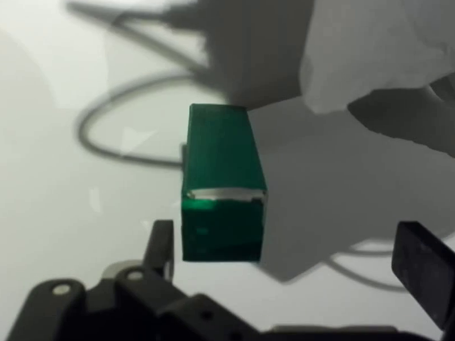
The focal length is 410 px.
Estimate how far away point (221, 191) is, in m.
0.159
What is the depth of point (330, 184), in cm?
28.9
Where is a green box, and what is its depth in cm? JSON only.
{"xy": [223, 154], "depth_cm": 18.9}
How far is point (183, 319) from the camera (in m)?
0.090
